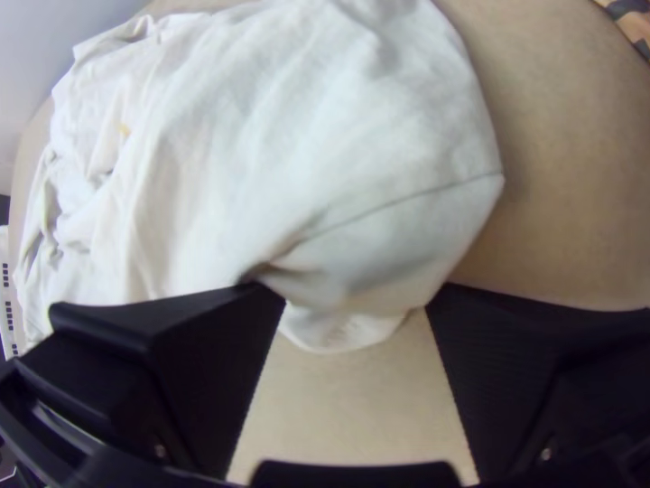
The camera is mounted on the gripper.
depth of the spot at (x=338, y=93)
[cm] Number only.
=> 8.4
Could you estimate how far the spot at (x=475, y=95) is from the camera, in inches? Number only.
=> 3.2
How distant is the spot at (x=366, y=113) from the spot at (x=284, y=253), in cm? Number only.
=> 4.5
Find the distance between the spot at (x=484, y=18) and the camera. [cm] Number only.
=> 10.9
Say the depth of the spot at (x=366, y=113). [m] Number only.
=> 0.080
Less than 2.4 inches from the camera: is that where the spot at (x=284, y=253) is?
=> no
